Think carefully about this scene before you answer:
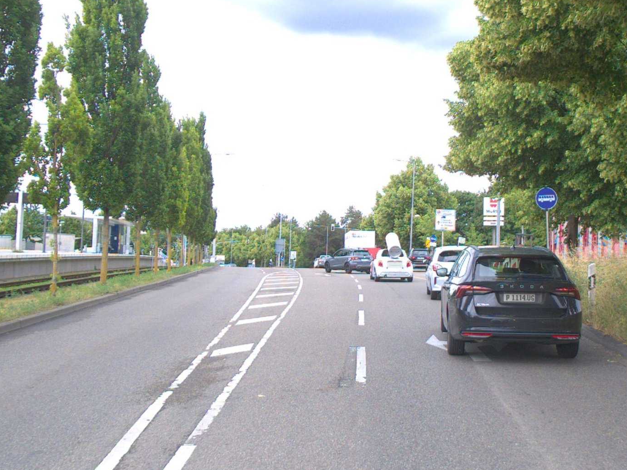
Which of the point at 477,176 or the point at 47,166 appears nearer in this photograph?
the point at 47,166

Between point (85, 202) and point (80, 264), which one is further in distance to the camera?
point (80, 264)

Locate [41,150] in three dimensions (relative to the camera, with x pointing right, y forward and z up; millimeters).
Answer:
(-7149, 19846, 2119)

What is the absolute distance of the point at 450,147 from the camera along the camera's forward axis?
80.0 feet

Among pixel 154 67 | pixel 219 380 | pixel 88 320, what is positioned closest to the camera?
pixel 219 380

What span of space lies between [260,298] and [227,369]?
1163 cm

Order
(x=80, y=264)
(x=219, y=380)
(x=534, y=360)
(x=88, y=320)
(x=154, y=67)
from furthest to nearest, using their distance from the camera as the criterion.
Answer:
(x=80, y=264) → (x=154, y=67) → (x=88, y=320) → (x=534, y=360) → (x=219, y=380)

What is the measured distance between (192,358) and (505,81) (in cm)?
608

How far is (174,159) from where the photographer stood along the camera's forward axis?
36390 millimetres

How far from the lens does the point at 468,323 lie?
8901mm

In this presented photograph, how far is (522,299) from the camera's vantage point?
8.84 meters

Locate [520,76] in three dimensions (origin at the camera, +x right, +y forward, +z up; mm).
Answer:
(3201, 11217, 2337)

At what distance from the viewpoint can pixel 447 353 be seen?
10.2 m

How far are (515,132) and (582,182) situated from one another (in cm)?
234

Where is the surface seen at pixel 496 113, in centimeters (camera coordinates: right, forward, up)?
(550, 2185, 349)

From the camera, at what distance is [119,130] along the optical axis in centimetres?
2547

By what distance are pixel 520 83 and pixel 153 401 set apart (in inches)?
310

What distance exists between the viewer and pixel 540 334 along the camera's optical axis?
28.5 ft

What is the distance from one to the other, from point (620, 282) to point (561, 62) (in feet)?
13.9

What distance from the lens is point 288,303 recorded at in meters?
18.9

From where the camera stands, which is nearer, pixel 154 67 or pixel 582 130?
pixel 582 130

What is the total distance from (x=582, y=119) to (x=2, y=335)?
15.0 meters

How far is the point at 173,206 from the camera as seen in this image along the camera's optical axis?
118 feet
